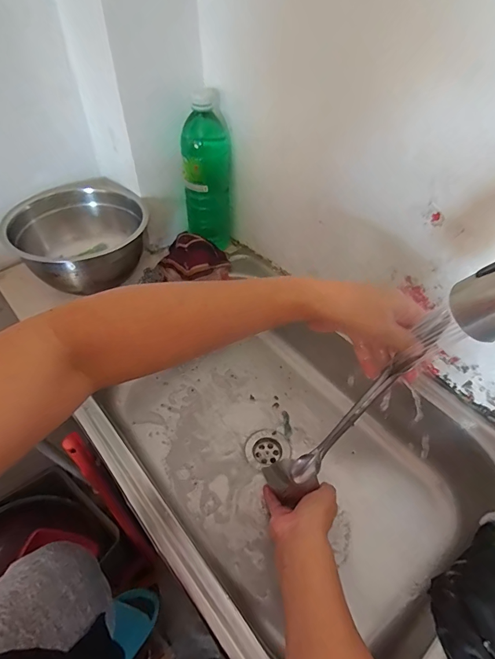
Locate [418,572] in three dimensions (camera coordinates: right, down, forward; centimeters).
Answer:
(21.3, 30.3, 45.8)

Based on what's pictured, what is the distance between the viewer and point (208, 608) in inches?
13.85

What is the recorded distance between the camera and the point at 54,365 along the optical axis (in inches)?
10.70

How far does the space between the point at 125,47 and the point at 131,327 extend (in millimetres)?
477

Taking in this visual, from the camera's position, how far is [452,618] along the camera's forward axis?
0.335 metres

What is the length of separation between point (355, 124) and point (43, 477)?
1.147 meters

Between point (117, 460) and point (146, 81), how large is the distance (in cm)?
57.0

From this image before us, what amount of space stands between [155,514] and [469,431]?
1.322 feet

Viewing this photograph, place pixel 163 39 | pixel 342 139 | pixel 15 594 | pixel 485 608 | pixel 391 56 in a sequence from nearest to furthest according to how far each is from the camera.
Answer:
pixel 485 608, pixel 15 594, pixel 391 56, pixel 342 139, pixel 163 39

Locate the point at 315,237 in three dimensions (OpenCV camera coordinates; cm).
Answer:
(10.4, -14.0, 59.2)

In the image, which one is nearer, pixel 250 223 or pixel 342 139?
pixel 342 139

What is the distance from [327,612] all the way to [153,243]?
24.76 inches

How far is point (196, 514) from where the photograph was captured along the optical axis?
20.51 inches

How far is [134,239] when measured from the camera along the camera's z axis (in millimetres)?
583

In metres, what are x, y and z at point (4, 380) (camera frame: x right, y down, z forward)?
(-0.156, 0.033, 0.247)

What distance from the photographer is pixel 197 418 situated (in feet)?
2.055

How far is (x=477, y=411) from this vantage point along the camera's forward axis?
1.635 feet

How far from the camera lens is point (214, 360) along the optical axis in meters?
0.709

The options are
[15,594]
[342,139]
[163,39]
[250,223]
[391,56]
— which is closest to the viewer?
[15,594]

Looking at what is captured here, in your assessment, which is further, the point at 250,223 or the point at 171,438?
the point at 250,223

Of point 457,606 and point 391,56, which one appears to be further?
point 391,56

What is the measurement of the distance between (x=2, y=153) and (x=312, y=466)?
2.999ft

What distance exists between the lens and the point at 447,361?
1.638 feet
